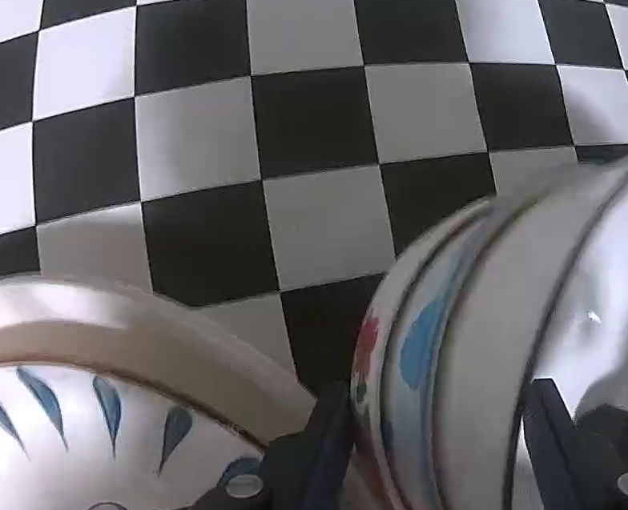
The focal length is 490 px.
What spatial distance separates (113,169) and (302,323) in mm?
86

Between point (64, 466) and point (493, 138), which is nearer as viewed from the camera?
point (64, 466)

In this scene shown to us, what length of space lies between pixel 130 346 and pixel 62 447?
48 mm

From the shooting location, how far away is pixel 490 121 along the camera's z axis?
17.9 cm

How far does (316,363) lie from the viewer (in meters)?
0.168

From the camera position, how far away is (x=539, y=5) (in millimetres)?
184

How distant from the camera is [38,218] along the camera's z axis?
0.158 m

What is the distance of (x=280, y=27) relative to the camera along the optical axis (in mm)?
170

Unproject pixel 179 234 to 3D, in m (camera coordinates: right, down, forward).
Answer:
(-0.047, -0.007, 0.164)

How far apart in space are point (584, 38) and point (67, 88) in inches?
8.75

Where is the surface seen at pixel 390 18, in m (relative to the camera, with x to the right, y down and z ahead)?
(0.026, -0.093, 0.175)

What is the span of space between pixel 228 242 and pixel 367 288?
5.1 centimetres

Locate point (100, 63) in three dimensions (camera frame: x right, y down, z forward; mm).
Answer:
(-84, -69, 162)

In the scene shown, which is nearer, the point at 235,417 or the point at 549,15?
the point at 235,417

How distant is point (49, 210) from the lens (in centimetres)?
15.9

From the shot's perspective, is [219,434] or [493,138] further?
[493,138]

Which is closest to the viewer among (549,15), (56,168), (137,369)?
(137,369)

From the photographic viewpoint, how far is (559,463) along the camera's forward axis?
75 mm

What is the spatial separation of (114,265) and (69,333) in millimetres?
46

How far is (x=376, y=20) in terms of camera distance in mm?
175

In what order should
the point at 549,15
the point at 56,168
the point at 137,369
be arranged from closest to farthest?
the point at 137,369, the point at 56,168, the point at 549,15

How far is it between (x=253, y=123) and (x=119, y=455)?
0.385 ft

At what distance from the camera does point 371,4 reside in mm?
175
